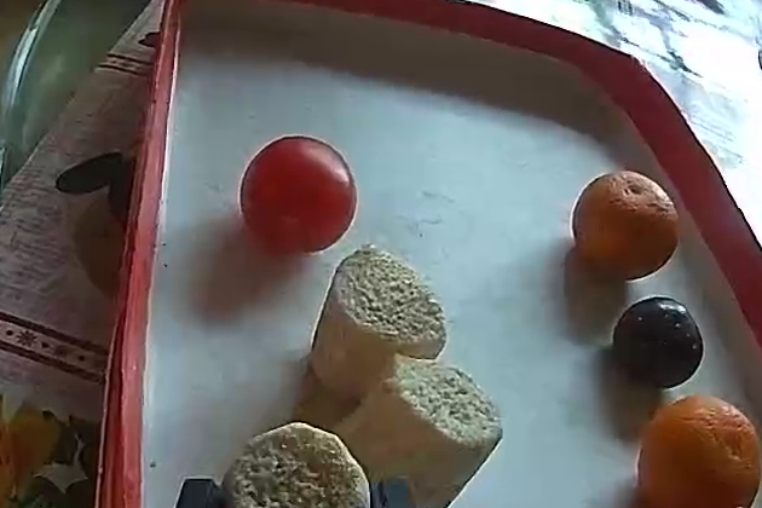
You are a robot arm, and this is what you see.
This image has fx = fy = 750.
(1) If a marble started at the orange at [622, 217] and rolled straight toward the right edge of the photo, would it cross the photo's centre line?
Options: yes | no
Solution: no
(2) Which way, right or left, should you tell someone standing in front of the camera and facing it to turn so the orange at [622, 217] is straight ahead?
Options: right | left
Solution: left
